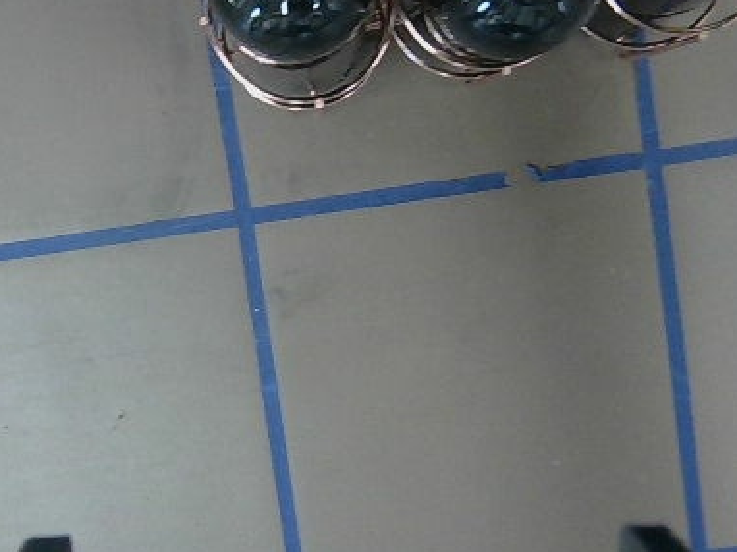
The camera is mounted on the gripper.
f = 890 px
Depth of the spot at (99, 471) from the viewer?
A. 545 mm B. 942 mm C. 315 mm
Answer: A. 545 mm
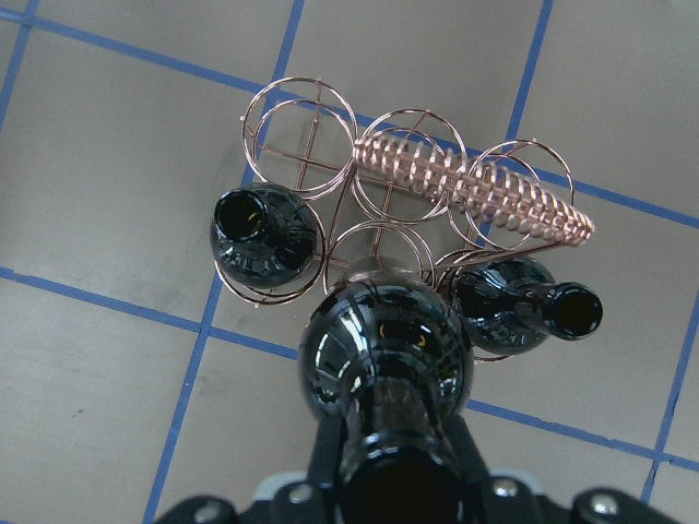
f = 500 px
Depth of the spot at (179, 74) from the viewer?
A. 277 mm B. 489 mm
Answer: B. 489 mm
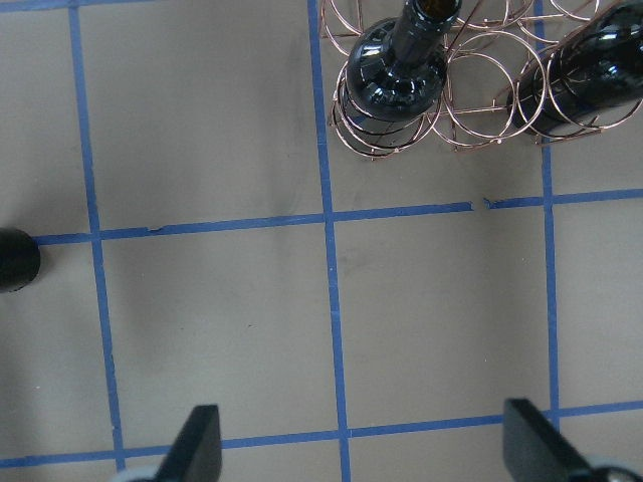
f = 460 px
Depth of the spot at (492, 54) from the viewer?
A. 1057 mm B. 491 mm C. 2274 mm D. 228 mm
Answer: B. 491 mm
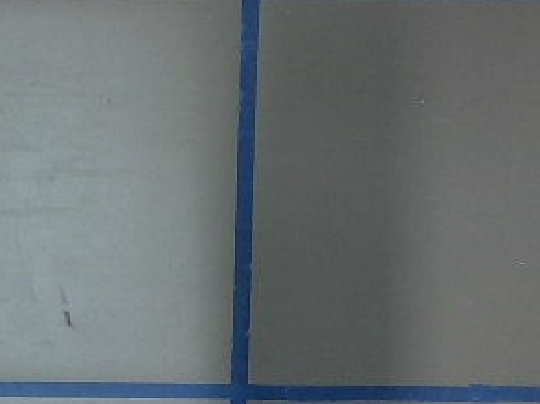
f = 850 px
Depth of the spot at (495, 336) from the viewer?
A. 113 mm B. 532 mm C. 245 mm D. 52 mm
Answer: B. 532 mm
